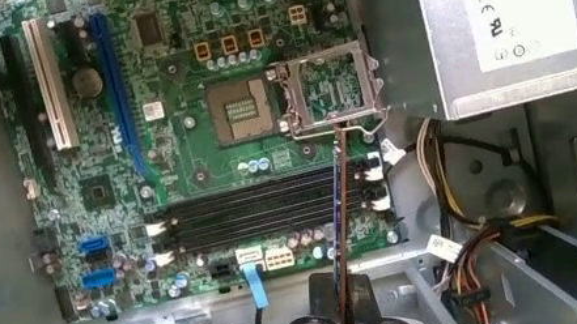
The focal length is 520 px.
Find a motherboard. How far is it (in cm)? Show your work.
Location: (169, 90)
Edges: (16, 155), (373, 72)
Span in the image = sqrt((373 - 16)^2 + (155 - 72)^2) = 367 px
Actual span ≈ 24.9 cm
Distance = focal length * actual span / span in the image = 520 * 24.9 / 367 = 35.3 cm
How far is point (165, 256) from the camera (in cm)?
34.4
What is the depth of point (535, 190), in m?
0.370
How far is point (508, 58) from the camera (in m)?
0.211
